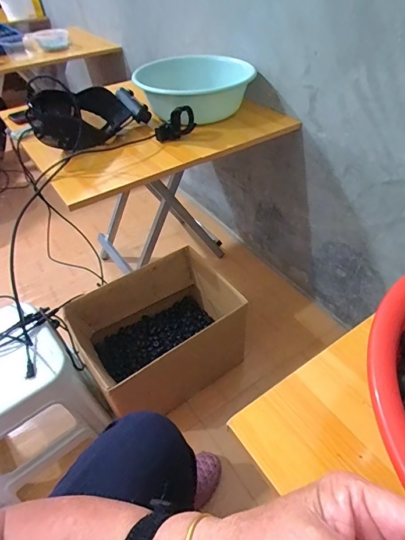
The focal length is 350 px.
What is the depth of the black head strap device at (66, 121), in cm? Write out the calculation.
Edge pixels: (28, 122), (151, 115)
Physical span ≈ 30.3 cm
Span in pixels = √((151 - 28)² + (122 - 115)²) = 123 px
Depth = focal length · physical span / span in pixels = 350 · 30.3 / 123 = 86.2 cm
